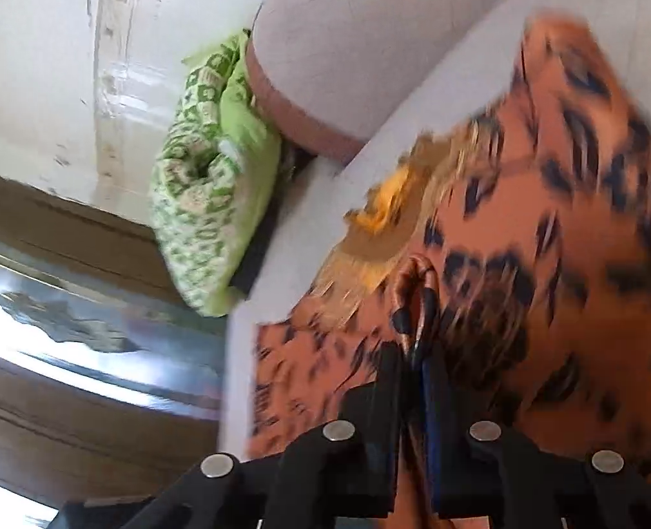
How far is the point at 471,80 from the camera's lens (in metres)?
0.327

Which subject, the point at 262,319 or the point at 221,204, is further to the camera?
the point at 262,319

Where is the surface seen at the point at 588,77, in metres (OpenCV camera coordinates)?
(0.101, -0.074, 0.117)

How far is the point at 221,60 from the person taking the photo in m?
0.575

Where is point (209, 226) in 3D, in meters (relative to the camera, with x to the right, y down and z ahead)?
(-0.163, -0.050, 0.531)

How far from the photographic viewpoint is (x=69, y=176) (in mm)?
1173

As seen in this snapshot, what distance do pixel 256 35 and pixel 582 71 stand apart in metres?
0.464

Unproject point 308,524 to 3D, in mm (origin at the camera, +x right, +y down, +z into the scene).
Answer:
(-5, 43, 55)

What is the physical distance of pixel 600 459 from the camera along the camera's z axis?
59 mm

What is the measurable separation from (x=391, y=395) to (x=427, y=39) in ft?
1.152

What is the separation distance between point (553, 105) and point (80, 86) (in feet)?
3.670

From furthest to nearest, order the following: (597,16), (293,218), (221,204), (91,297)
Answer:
(91,297)
(293,218)
(221,204)
(597,16)

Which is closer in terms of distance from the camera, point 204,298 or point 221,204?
point 221,204

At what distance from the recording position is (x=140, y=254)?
124.0cm

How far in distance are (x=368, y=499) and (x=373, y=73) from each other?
40.5 cm

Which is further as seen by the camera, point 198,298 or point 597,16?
point 198,298

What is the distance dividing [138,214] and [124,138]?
1.020ft

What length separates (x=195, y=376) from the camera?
118.9 centimetres

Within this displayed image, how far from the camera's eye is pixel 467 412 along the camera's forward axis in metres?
0.085

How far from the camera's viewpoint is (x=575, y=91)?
125mm

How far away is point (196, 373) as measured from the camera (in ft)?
3.918

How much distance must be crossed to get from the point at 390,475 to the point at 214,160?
1.686 feet

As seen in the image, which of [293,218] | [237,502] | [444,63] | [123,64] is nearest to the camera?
[237,502]
